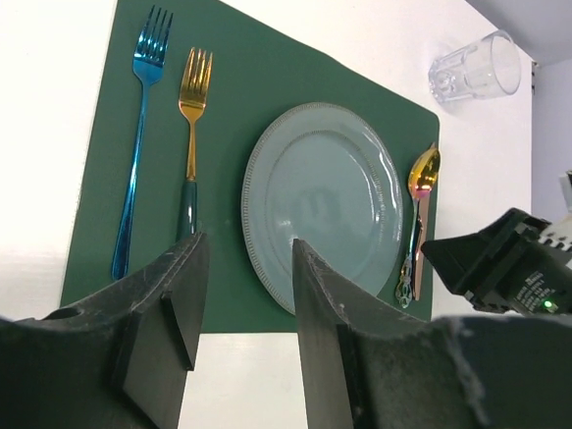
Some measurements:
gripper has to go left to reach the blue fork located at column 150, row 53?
Yes.
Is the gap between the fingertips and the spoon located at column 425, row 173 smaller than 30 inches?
Yes.
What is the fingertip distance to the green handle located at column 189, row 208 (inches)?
7.0 inches.
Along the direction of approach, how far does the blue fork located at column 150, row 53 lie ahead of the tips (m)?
0.204 metres.
